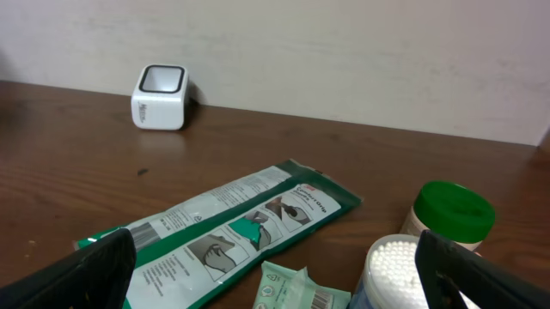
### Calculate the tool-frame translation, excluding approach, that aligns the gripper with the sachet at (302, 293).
right by 2.5 cm; down by 13.6 cm

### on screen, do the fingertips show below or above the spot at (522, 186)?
below

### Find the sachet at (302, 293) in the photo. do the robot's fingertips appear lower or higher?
higher

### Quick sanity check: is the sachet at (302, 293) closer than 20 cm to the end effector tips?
yes

